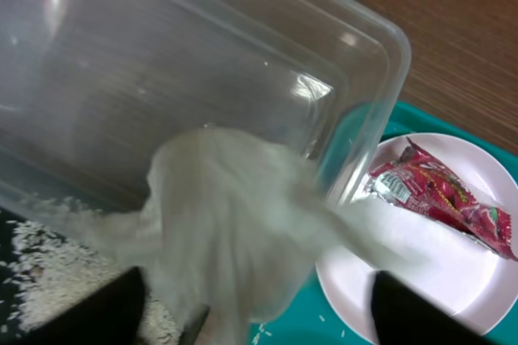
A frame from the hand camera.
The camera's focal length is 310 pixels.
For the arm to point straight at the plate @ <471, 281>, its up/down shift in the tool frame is 13 cm down.
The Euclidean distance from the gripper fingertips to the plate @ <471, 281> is 27 cm.
